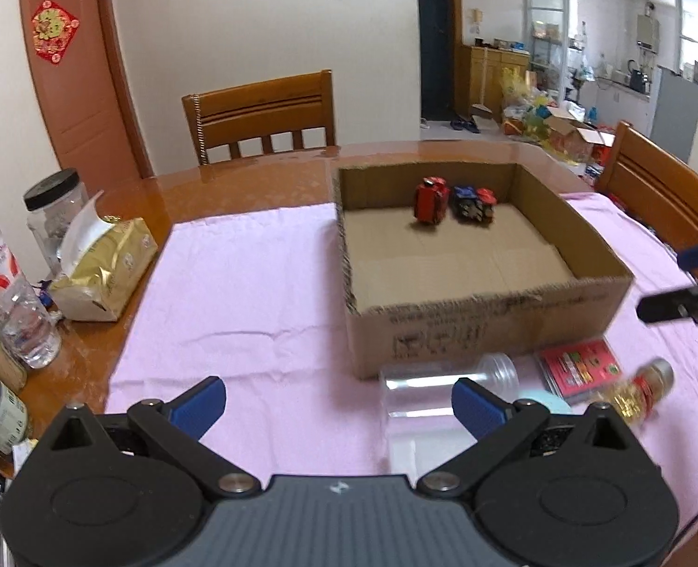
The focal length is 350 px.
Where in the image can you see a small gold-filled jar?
(641, 389)

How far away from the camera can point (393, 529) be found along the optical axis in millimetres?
46

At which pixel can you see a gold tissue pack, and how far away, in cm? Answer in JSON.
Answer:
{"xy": [104, 273], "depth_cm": 30.9}

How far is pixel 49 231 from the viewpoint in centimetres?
32.6

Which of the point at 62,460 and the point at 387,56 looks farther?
the point at 387,56

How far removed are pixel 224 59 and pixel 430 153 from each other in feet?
5.546

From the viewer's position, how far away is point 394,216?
16.41 inches

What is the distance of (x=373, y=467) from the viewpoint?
0.686 ft

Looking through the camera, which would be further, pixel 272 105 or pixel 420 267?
pixel 272 105

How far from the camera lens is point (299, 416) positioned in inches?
9.49

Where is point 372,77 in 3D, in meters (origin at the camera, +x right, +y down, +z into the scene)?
(0.147, -1.228, 1.812)

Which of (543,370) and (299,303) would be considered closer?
(543,370)

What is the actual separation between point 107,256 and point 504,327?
0.400m

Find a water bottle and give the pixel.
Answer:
(11, 301)

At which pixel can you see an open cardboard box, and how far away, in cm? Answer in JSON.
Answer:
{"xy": [483, 329], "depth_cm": 23.5}

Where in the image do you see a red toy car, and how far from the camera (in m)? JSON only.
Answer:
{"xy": [430, 201], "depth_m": 0.373}

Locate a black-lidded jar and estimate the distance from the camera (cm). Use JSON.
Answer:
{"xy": [53, 217], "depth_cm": 32.3}

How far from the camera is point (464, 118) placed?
3.371 metres

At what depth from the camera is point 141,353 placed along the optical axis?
287 millimetres

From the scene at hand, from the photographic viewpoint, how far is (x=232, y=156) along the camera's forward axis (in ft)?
2.732

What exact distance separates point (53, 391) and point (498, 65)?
4.158 metres

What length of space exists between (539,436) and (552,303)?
0.178m

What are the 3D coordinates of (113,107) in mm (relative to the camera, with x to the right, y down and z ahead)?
(-1372, -1061, 1502)
